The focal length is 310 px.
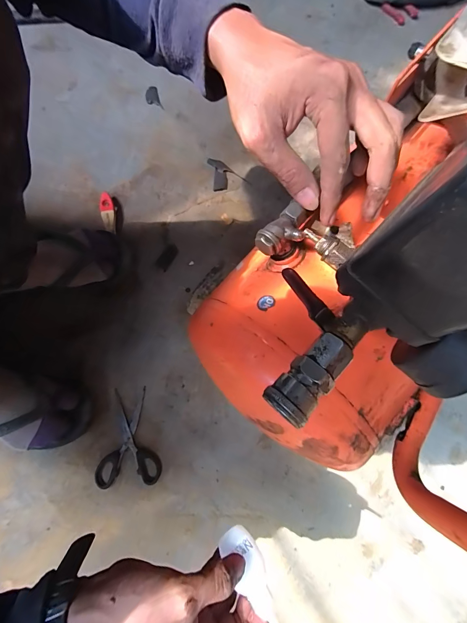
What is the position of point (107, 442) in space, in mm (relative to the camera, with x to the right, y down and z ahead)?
(-196, 203, 473)

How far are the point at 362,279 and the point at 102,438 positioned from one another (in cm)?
47.8

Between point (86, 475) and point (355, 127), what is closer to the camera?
point (355, 127)

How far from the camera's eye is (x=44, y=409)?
0.458m

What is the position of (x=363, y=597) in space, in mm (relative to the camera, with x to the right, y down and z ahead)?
(179, 396, 422)

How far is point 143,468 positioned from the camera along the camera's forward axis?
1.512 ft

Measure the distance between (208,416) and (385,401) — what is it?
30.6 centimetres

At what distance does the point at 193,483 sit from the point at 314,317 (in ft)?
1.322

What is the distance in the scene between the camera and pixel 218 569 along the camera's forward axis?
0.234 m

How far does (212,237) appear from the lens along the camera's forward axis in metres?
0.567

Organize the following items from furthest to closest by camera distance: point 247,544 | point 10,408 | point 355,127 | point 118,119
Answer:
1. point 118,119
2. point 10,408
3. point 247,544
4. point 355,127

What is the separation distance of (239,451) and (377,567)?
0.244 m

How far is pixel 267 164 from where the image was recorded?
21.7 cm

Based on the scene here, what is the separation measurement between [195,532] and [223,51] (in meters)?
0.548

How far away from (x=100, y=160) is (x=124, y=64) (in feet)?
0.847

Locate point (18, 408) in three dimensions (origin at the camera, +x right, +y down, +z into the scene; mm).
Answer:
(-316, 143, 449)

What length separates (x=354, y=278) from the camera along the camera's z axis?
0.134 m

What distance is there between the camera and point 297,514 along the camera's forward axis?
1.463 ft

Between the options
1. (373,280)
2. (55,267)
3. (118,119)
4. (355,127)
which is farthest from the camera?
(118,119)

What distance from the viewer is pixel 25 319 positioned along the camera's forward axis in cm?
49.2

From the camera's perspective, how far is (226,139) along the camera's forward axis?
0.622 meters

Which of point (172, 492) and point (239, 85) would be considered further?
point (172, 492)

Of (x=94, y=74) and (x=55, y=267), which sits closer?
(x=55, y=267)
